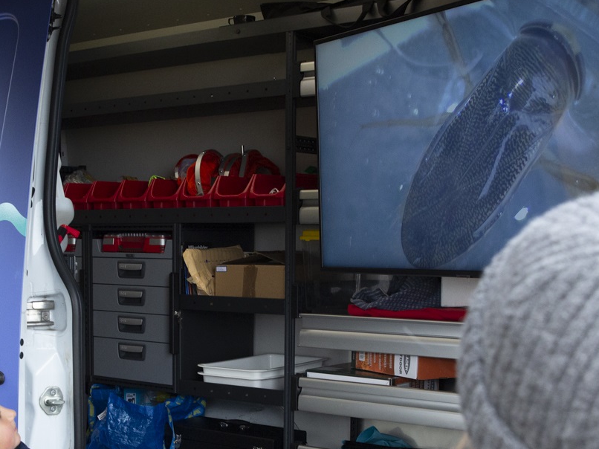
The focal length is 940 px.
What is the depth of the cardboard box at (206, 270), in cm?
392.2
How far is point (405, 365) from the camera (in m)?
3.27
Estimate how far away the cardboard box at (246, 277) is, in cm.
381.2
